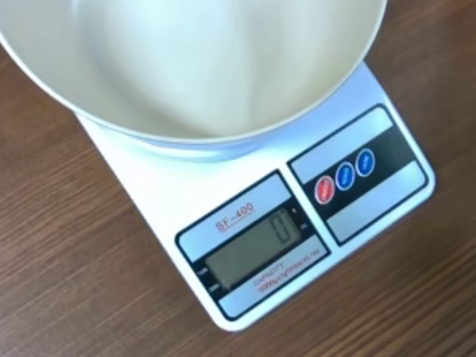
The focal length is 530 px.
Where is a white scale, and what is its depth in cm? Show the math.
Position in the image: (260, 217)
Opposite edges: (154, 230), (377, 82)
Size in the image = sqrt((377 - 154)^2 + (230 - 82)^2) = 268 px
True size ≈ 14.9 cm
Distance = focal length * true size / size in the image = 530 * 14.9 / 268 = 29.5 cm
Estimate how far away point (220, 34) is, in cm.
27.7
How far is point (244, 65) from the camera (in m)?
0.275
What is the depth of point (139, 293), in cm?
28.9
